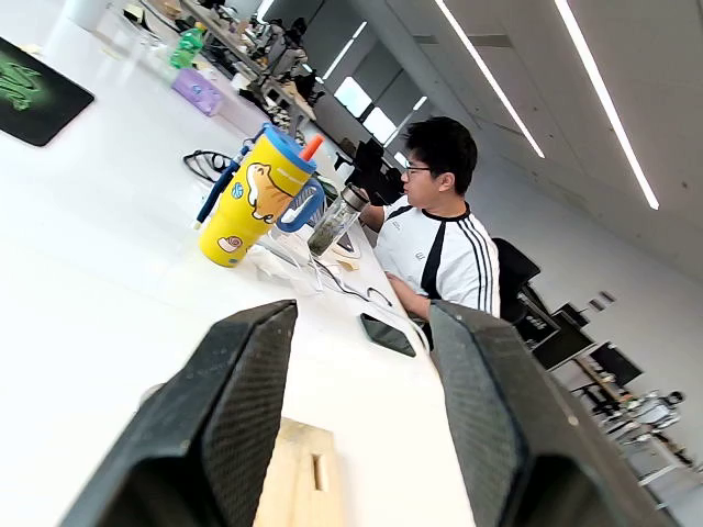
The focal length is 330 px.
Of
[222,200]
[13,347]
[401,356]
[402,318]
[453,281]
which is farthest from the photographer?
[453,281]

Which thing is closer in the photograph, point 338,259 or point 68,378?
point 68,378

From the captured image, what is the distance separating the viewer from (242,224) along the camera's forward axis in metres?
0.48

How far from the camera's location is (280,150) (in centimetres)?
44.1

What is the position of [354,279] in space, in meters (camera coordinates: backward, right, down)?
(-0.807, -0.012, -0.020)

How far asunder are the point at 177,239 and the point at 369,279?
19.69 inches

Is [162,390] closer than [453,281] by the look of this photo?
Yes

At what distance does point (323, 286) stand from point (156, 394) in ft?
2.01

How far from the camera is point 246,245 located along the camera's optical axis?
1.642 feet

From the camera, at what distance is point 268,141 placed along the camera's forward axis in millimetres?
447

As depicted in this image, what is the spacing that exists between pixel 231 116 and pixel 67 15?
0.45 m

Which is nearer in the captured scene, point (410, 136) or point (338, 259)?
point (338, 259)

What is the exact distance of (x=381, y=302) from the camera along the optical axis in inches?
32.01

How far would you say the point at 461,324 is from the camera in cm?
7.4

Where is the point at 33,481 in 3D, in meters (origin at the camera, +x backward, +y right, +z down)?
(-0.203, -0.203, 0.121)

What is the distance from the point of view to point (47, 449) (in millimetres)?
220

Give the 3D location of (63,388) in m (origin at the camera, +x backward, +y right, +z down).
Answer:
(-0.253, -0.225, 0.076)

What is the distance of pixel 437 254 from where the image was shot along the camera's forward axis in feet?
3.39

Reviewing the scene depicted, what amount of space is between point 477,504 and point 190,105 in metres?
1.18

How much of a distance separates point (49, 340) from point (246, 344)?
308mm

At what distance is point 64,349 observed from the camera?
27.3 cm

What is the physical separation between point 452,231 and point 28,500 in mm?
1027

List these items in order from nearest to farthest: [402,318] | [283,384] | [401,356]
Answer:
[283,384] < [401,356] < [402,318]
